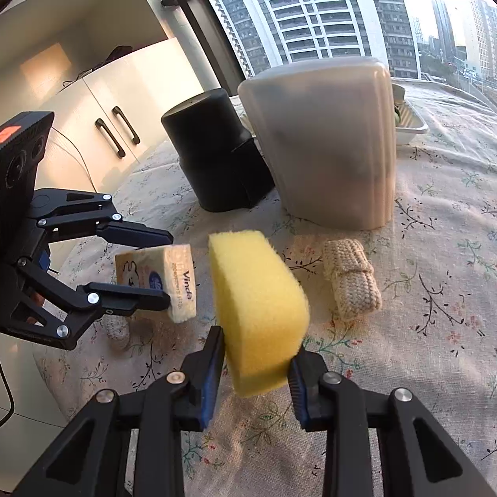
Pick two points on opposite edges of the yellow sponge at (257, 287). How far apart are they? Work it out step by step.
Physical size ≈ 7.8 cm
Edges: (244, 231), (280, 387)
Apparent size = √((280 - 244)² + (387 - 231)²) = 160 px
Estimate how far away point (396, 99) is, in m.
0.211
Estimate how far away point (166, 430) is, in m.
0.055
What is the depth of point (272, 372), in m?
0.098
